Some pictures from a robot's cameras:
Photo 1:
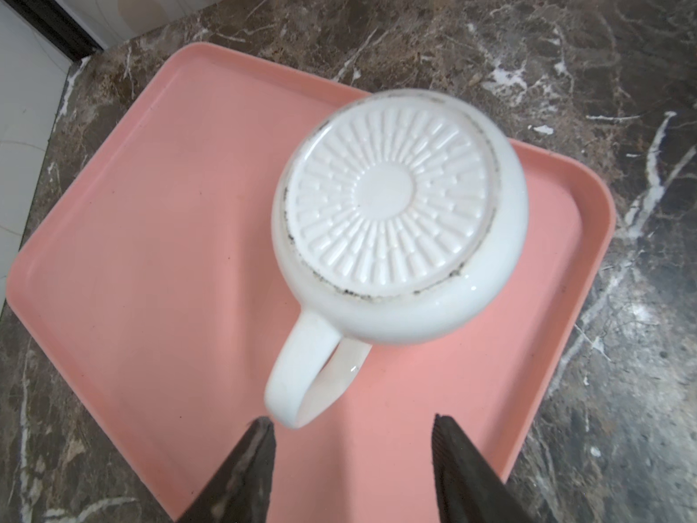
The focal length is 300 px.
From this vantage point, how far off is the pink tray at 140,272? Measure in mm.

233 mm

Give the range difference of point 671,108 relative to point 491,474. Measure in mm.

104 mm

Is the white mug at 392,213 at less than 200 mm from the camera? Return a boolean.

True

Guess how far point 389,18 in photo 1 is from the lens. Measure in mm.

252 mm

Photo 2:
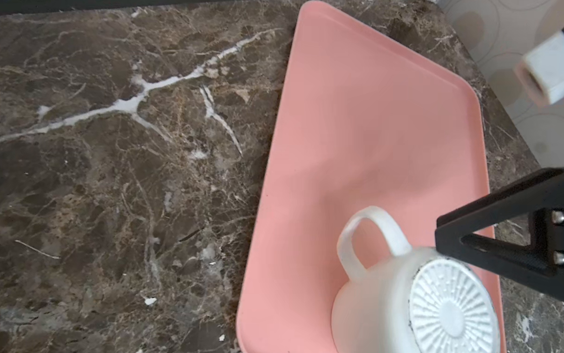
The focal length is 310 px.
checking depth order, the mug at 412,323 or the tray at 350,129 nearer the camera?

The mug

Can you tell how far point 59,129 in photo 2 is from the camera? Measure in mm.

241 mm

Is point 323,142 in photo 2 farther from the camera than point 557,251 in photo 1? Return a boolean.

True

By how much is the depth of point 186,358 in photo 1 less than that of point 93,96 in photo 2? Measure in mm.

61 mm

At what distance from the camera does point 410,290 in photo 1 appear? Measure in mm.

87 mm

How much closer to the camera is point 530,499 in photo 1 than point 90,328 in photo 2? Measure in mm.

58 mm

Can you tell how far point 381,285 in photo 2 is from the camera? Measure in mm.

192 mm

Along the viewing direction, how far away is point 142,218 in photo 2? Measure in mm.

234 mm

